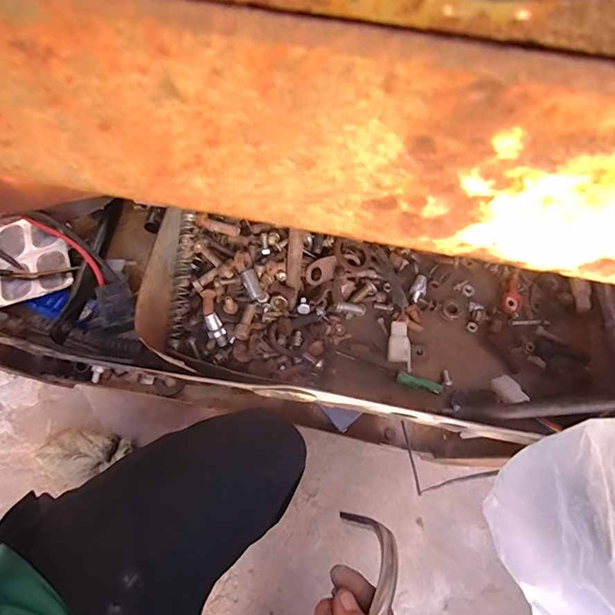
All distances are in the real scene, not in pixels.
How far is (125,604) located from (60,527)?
0.385 feet

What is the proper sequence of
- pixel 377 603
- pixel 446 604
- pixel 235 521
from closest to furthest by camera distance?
pixel 377 603 < pixel 235 521 < pixel 446 604

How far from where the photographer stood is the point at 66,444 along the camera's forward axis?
0.70 meters

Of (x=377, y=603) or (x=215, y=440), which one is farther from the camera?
(x=215, y=440)

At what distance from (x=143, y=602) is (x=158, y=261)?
0.34 meters

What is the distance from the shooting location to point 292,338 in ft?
1.09

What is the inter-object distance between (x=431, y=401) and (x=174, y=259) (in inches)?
8.71

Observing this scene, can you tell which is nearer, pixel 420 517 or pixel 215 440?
pixel 215 440

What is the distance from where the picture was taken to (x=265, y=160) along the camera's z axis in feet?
0.20

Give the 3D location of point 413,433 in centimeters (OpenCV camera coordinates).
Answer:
(16.8, 20.0, 66.7)

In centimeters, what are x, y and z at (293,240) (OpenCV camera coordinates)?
(-1.1, -5.2, 32.8)

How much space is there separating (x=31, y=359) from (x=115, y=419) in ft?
0.71

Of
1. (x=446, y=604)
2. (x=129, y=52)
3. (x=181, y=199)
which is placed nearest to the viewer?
(x=129, y=52)

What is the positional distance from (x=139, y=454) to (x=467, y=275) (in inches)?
17.01

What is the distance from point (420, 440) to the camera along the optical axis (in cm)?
66.8

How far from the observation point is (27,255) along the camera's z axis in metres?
0.37

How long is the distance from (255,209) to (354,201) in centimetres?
1.9

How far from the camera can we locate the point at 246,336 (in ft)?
1.01

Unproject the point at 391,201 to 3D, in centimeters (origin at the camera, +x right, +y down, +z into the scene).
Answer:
(1.3, -1.6, 6.5)

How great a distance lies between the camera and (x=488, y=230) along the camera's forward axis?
6.9 centimetres

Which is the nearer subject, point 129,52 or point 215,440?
point 129,52

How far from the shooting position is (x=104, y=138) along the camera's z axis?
0.211 ft

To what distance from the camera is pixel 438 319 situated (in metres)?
0.34
